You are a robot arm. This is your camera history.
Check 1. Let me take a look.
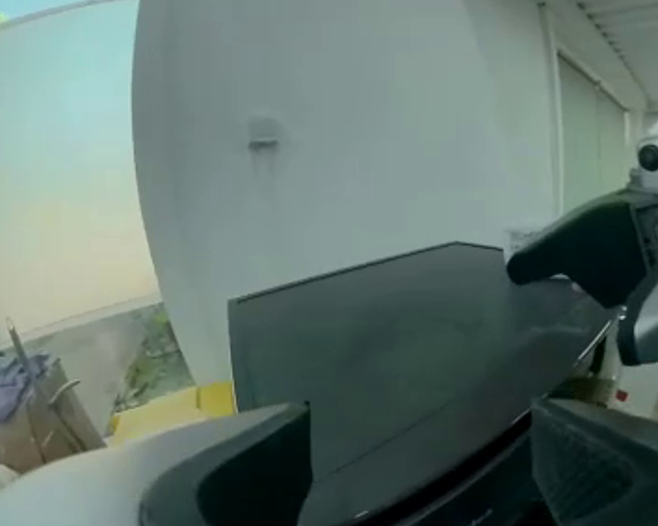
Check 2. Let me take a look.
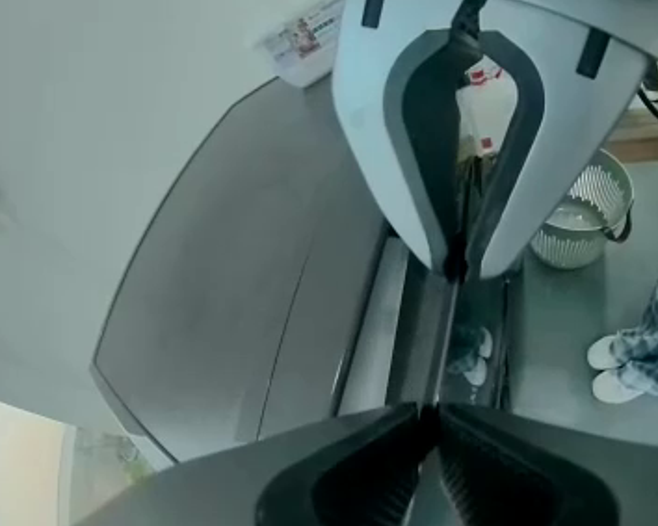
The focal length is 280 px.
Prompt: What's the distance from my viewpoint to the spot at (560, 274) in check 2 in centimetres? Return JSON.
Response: {"estimate_cm": 70.5}

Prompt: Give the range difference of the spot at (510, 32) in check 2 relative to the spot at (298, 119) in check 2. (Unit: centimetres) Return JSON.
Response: {"estimate_cm": -25.8}

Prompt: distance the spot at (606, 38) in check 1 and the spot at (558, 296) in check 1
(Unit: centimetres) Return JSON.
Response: {"estimate_cm": 329.0}

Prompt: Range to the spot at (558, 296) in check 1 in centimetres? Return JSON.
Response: {"estimate_cm": 29.1}

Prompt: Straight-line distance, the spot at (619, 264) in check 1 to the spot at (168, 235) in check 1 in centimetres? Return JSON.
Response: {"estimate_cm": 93.5}

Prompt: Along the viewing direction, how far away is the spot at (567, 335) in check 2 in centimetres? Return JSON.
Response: {"estimate_cm": 61.7}

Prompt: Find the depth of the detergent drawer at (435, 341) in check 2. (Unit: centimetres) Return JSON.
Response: {"estimate_cm": 12.0}

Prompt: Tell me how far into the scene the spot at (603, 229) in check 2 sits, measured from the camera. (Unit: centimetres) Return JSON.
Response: {"estimate_cm": 49.6}

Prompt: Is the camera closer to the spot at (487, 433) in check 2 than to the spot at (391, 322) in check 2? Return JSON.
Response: {"estimate": true}

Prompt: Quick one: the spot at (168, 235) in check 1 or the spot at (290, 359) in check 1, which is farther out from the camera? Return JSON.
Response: {"estimate": "spot at (168, 235) in check 1"}

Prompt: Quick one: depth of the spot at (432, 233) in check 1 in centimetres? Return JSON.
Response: {"estimate_cm": 114.5}

